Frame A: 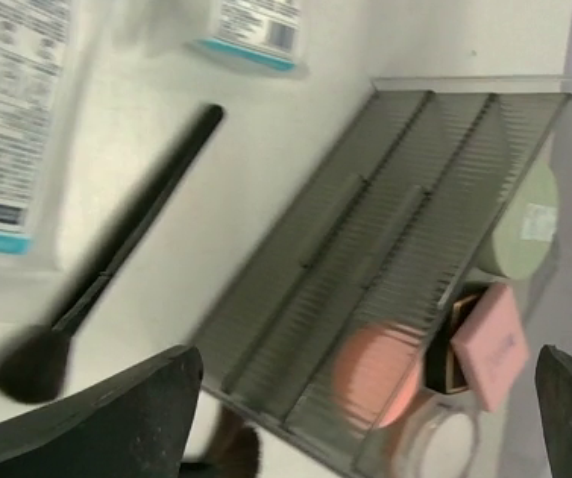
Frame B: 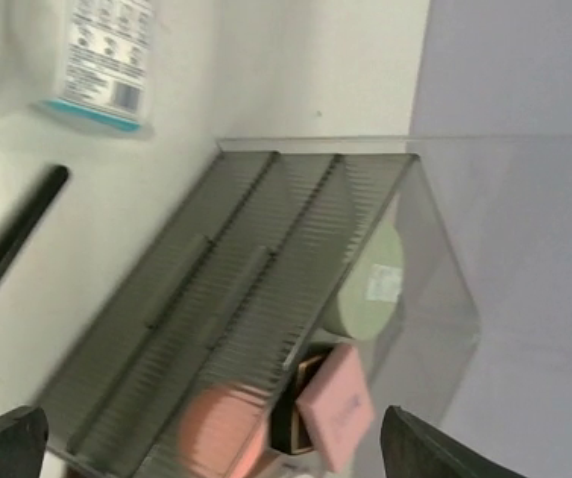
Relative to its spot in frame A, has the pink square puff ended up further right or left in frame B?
left
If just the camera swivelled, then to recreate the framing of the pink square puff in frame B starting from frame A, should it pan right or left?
right
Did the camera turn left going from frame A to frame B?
no
